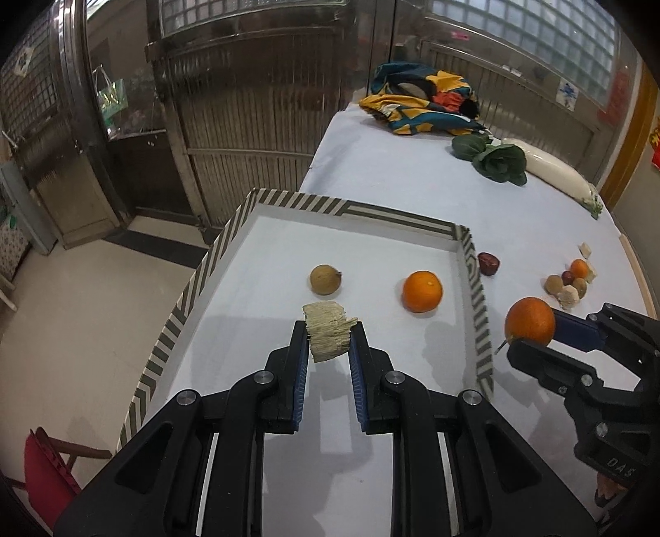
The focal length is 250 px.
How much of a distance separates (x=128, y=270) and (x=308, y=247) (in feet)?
4.794

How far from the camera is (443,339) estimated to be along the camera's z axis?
0.612 feet

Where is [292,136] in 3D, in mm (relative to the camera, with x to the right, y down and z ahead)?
(-110, -433, 740)

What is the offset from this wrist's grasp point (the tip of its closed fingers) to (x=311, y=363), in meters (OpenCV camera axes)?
(-0.010, 0.033, 0.043)

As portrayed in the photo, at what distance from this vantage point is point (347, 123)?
0.468 m

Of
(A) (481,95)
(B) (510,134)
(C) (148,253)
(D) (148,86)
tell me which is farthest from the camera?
(C) (148,253)

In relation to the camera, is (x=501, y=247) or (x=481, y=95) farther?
(x=481, y=95)

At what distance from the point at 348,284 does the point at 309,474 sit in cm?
15.4

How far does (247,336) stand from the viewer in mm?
184

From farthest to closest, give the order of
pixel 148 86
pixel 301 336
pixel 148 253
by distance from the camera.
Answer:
1. pixel 148 253
2. pixel 148 86
3. pixel 301 336

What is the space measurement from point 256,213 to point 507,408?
0.306 m

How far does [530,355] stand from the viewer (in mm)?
90

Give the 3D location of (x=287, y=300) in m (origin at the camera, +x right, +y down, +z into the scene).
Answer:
(-0.032, 0.025, 0.206)

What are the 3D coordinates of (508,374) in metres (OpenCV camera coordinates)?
(0.158, 0.091, 0.165)

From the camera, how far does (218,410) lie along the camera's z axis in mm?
66

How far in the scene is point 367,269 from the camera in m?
0.229

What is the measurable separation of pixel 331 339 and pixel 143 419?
0.146 metres

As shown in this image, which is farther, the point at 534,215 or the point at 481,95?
the point at 481,95

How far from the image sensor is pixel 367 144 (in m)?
0.398

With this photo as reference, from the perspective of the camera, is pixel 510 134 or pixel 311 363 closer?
pixel 311 363

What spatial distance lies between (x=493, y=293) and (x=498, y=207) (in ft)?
0.566

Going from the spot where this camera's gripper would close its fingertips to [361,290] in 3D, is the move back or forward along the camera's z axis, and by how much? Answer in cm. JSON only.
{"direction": "forward", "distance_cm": 8.4}

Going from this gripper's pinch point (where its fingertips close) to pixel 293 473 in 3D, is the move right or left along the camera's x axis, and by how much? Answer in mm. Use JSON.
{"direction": "left", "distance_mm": 21}

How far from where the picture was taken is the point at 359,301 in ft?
0.681

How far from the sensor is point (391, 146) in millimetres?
398

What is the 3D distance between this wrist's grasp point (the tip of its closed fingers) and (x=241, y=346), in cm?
8.3

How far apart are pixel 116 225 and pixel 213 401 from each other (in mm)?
1944
